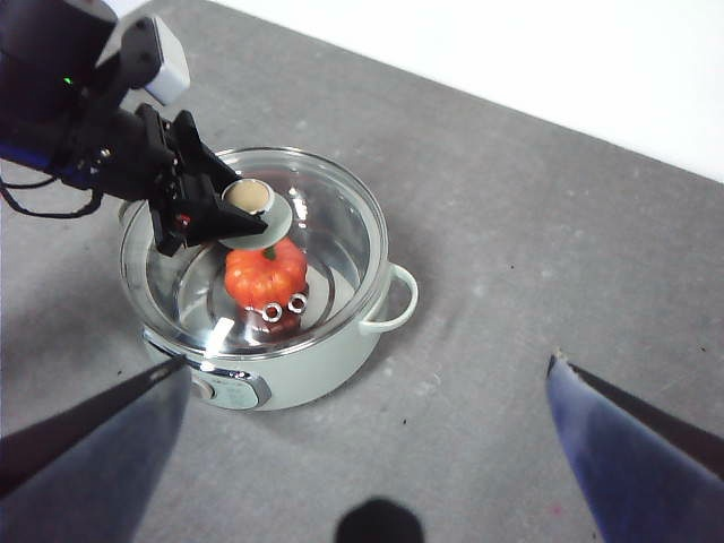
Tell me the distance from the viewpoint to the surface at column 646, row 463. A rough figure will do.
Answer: Around 4 in
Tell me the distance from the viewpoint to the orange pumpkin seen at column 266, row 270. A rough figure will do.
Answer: Around 19 in
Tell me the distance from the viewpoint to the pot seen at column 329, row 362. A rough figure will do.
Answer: Around 18 in
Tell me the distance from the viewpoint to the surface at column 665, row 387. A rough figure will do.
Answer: Around 21 in
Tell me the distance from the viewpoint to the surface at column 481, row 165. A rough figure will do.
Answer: Around 28 in
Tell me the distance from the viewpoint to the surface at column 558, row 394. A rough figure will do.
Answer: Around 5 in
